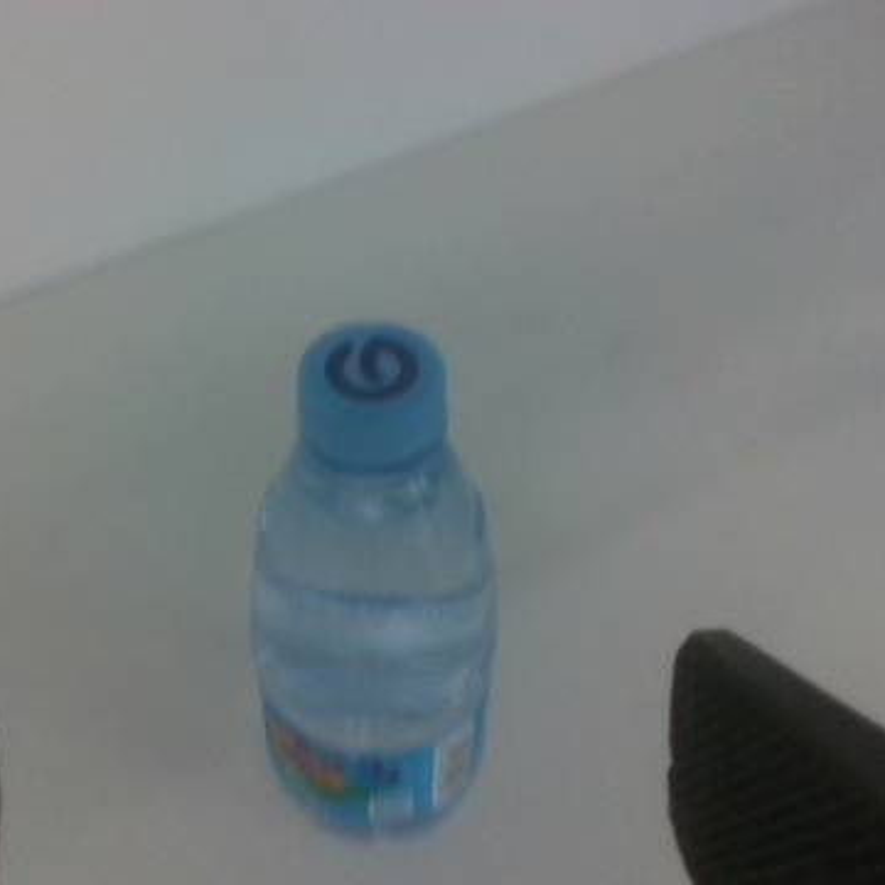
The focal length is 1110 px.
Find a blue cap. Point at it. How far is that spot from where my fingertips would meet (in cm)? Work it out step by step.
Where the fingertips would meet: at (341, 732), depth ~ 11.9 cm
Blue cap: at (372, 372), depth ~ 22.9 cm
Forward = object depth - fingertip depth = 22.9 - 11.9 = 11.0 cm
Right of the fingertips ~ 1.0 cm
Down from the fingertips ~ -4.5 cm
Distance = sqrt(forward**2 + right**2 + down**2) = sqrt(11.0**2 + 1.0**2 + (-4.5)**2) = 11.9 cm
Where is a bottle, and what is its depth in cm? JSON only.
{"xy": [372, 593], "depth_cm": 24.4}
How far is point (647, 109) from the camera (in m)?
0.623
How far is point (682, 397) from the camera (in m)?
0.457
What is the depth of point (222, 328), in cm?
50.4
